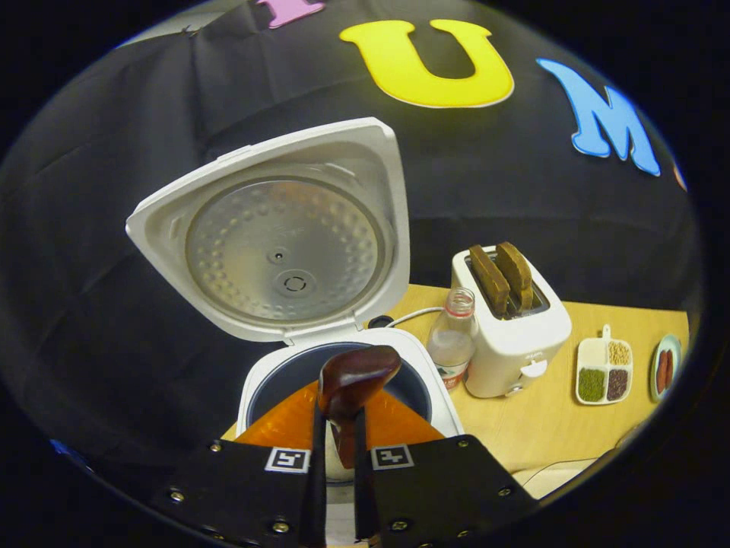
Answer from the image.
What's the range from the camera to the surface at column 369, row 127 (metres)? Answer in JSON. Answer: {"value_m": 0.133}
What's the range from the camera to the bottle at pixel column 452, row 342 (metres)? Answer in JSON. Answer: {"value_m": 0.247}
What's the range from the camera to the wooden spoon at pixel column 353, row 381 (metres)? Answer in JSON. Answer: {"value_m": 0.083}
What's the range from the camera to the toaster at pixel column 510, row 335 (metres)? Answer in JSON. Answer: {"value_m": 0.226}
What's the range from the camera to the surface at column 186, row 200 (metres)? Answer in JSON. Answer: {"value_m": 0.130}
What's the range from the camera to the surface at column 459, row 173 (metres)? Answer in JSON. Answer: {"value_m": 0.424}
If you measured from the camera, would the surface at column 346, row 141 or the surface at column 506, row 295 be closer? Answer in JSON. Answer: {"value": "surface at column 346, row 141"}
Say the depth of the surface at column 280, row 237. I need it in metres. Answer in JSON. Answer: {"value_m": 0.185}
